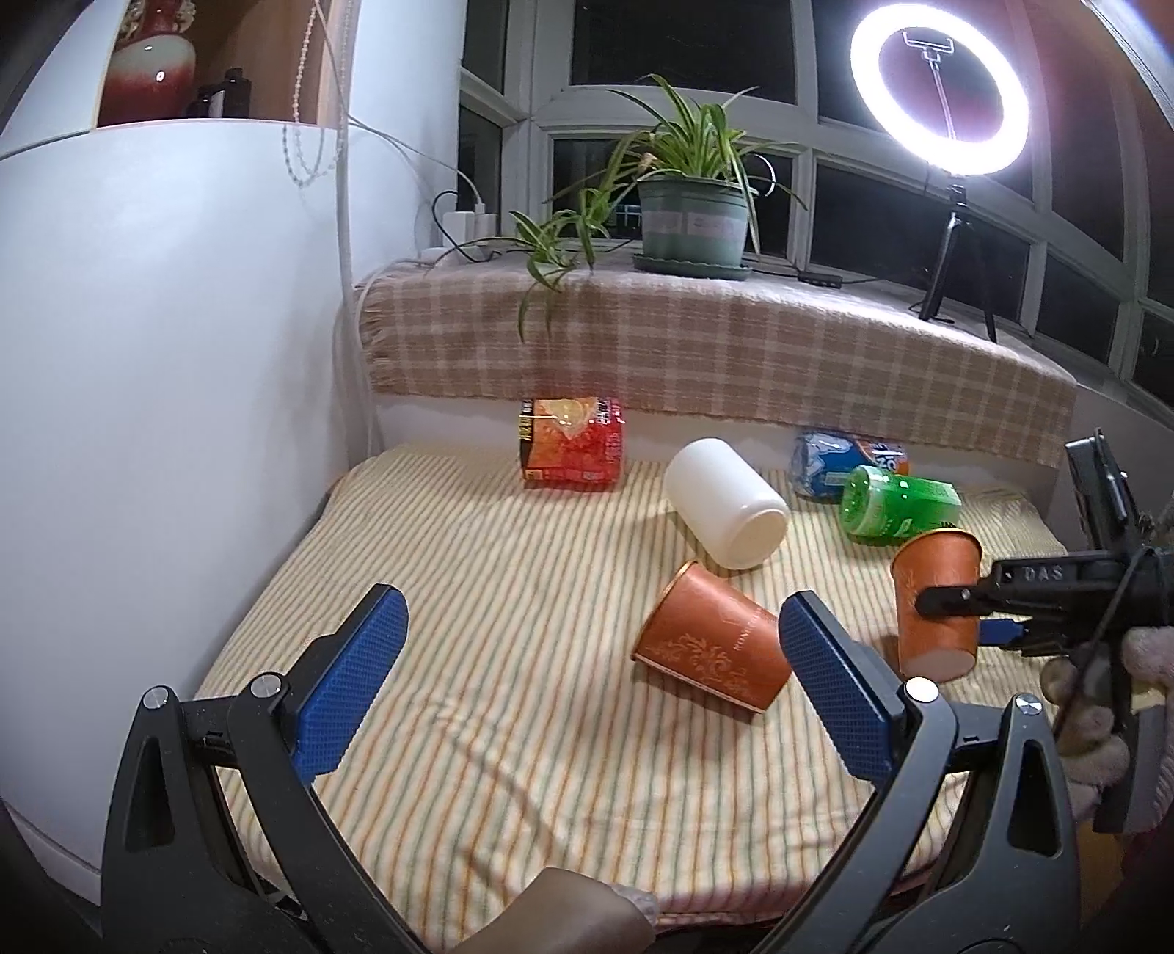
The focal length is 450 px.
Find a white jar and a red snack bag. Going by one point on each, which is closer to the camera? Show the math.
White jar: at (739, 518), depth ≈ 31.0 cm
Red snack bag: at (572, 439), depth ≈ 40.7 cm
Depths: 31.0 < 40.7
Closer: white jar
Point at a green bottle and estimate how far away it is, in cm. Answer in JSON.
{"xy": [882, 505], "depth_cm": 34.0}
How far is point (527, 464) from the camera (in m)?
0.414
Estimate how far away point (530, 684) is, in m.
0.251
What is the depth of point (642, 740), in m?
0.218
